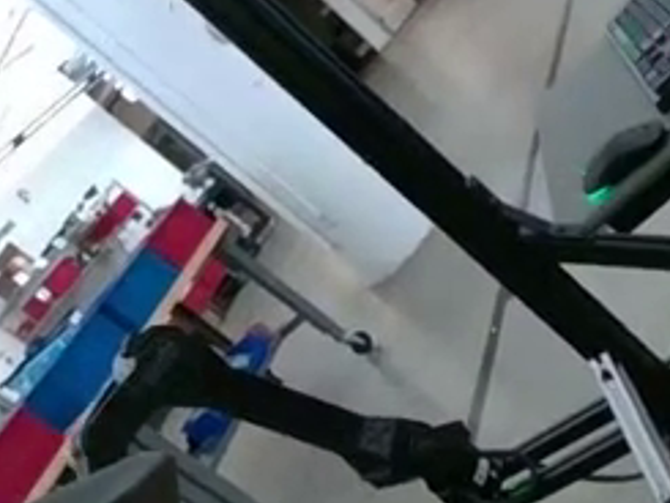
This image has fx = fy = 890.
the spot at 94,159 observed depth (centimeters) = 521.6
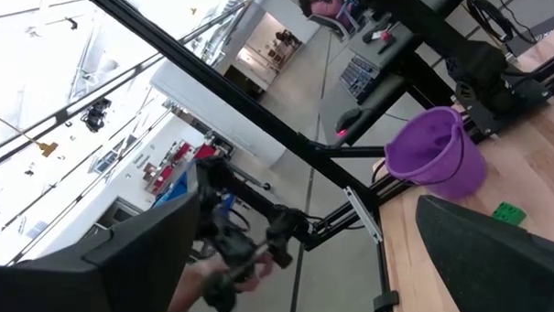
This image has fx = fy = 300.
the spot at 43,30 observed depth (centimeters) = 288.5
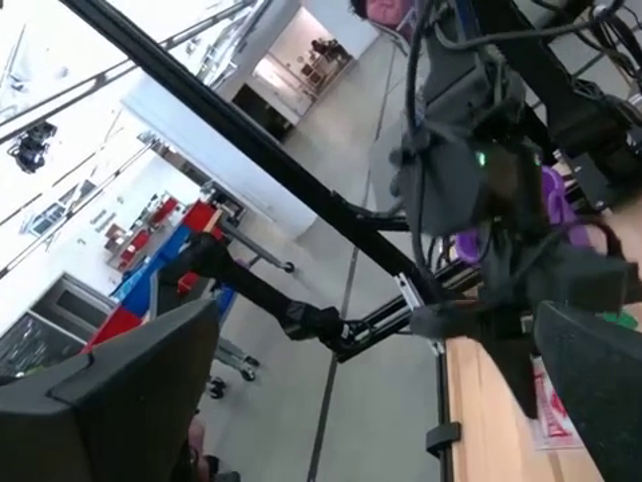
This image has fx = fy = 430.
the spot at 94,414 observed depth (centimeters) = 6.4
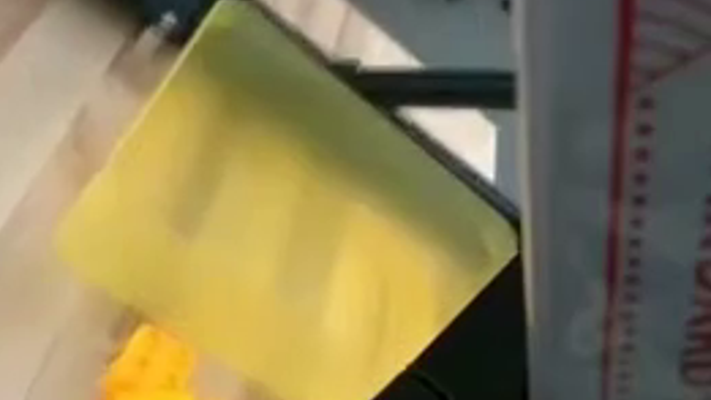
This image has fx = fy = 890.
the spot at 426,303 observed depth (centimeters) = 62.5
